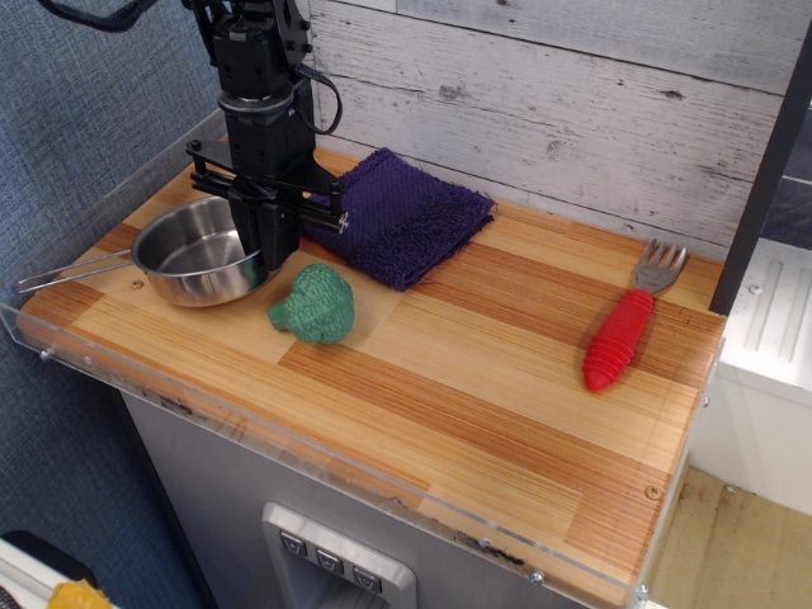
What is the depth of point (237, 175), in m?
0.445
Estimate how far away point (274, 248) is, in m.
0.451
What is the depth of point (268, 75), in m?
0.385
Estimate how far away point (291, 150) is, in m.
0.429
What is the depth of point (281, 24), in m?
0.367
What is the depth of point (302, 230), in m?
0.465
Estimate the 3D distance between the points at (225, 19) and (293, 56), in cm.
3.8
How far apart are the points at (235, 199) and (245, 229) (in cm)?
2.0
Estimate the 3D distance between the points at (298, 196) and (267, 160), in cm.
3.4
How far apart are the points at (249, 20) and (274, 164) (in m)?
0.073
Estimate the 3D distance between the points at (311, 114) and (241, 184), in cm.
5.6
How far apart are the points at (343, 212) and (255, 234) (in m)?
0.062
